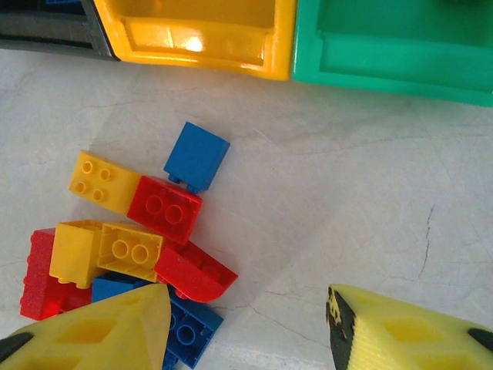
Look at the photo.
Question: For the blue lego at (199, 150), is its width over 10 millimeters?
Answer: yes

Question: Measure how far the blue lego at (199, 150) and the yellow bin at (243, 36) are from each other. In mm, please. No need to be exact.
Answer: roughly 77 millimeters

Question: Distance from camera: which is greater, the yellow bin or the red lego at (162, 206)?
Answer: the red lego

